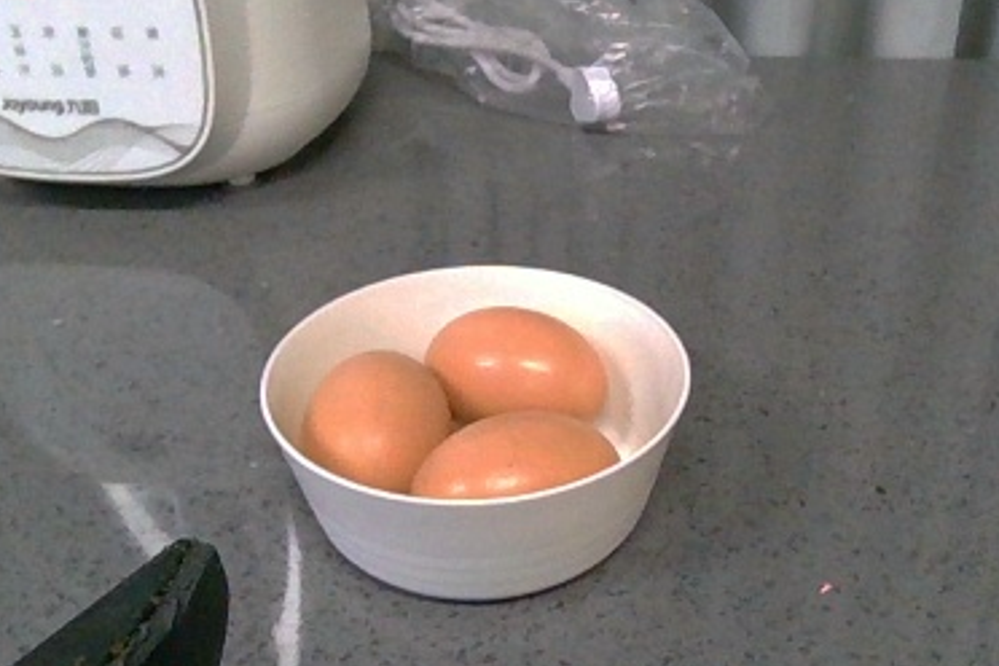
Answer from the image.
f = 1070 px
The lateral offset of the white bowl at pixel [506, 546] from the gripper fingertips is 2.0 centimeters left.
The white bowl sits 26.4 centimeters from the camera.
Measured against the claw, the topmost egg lies left.
Depth-wise, along the approach, the topmost egg lies in front of the fingers by 19.6 centimeters.
